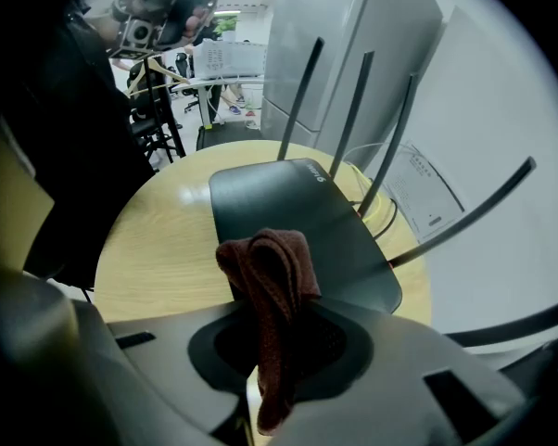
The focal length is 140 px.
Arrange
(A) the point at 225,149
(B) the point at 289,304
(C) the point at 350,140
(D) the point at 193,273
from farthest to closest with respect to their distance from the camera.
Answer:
(C) the point at 350,140 → (A) the point at 225,149 → (D) the point at 193,273 → (B) the point at 289,304

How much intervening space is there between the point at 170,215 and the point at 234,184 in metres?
0.120

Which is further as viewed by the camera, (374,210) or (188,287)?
(374,210)

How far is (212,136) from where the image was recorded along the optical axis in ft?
2.324

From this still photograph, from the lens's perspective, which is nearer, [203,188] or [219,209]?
[219,209]

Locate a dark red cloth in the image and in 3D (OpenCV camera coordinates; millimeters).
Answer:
(270, 289), at (-6, 44, 85)

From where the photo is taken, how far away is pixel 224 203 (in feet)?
0.508

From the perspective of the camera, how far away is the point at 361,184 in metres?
0.289

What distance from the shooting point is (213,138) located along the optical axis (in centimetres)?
69.9

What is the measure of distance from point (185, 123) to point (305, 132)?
238.2 cm

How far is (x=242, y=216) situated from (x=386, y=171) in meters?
0.179

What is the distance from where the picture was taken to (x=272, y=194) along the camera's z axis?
172 millimetres

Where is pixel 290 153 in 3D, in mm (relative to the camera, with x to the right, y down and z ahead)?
(27, -165, 310)

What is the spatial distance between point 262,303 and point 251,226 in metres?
0.080

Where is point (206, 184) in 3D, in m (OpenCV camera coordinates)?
(-0.127, -0.067, 0.225)

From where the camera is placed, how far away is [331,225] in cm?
16.2

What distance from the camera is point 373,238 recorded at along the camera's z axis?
6.40 inches

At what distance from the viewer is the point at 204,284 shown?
0.149 metres
